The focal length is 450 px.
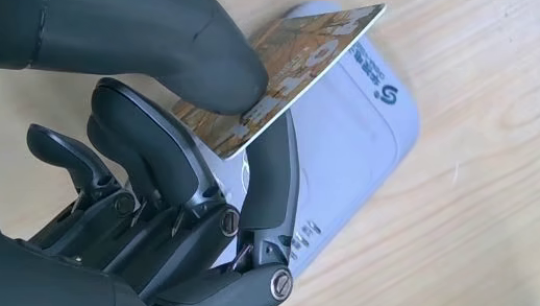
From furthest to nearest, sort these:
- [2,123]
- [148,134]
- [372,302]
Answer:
[372,302], [2,123], [148,134]

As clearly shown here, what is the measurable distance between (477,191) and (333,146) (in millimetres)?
125

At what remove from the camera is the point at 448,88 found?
10.27 inches

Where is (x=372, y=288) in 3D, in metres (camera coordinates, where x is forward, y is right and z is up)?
(0.257, 0.060, -0.079)

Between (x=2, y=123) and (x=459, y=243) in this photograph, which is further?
(x=459, y=243)

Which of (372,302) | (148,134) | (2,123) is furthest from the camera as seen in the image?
(372,302)

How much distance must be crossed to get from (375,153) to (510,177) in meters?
0.125

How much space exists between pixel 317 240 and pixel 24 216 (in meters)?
0.133

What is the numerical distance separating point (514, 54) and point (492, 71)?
0.019m

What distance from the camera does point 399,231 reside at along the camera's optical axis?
260mm

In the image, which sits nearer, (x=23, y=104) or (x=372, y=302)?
(x=23, y=104)

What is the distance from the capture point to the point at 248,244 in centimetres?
13.0

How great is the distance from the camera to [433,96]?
0.846 ft

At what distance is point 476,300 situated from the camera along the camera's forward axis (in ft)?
0.940

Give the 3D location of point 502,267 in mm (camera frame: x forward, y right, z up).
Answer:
(291, 152, -75)

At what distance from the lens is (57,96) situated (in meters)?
0.194

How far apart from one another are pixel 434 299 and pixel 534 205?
0.304 feet

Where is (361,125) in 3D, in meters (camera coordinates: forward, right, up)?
(0.209, 0.042, 0.012)

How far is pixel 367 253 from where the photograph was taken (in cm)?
25.3

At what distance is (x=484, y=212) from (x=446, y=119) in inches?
2.63

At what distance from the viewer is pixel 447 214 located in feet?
0.887

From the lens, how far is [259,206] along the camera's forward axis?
133 mm

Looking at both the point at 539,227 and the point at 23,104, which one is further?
the point at 539,227
